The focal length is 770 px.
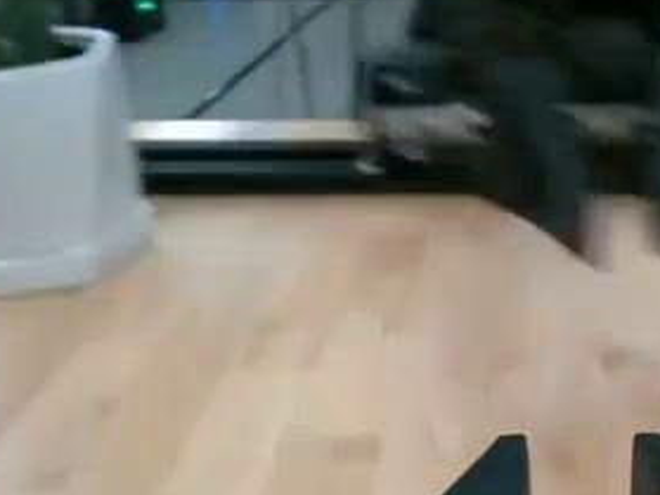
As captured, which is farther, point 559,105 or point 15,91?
point 15,91

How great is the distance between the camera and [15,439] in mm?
411

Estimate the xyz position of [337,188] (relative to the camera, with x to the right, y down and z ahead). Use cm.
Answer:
(0.8, -4.6, 63.1)

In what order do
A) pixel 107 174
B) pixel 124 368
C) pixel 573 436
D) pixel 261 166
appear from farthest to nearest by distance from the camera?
pixel 261 166 > pixel 107 174 > pixel 124 368 > pixel 573 436

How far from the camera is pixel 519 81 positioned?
0.877 feet

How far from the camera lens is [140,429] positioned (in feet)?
1.317

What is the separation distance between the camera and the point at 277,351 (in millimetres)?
447

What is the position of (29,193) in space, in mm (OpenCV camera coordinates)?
(-175, -30, 515)

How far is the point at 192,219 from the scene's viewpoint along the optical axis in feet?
2.036

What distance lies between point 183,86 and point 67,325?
3.734 meters

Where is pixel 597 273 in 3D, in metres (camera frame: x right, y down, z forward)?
(0.171, 0.016, 0.474)

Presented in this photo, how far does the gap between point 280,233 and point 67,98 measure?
6.27 inches

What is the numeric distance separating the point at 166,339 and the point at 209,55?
4263mm

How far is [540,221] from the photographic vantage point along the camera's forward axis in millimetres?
249

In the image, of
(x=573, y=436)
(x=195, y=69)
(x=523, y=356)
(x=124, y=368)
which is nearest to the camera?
(x=573, y=436)

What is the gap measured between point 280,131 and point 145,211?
0.213 m

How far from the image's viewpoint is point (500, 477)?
0.085 metres

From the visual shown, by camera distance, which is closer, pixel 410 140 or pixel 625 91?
pixel 625 91

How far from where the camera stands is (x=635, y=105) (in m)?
0.273

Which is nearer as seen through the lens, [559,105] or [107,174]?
[559,105]

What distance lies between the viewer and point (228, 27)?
511.6 centimetres

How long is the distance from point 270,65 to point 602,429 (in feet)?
13.390

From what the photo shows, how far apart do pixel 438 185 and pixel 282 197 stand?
0.124m
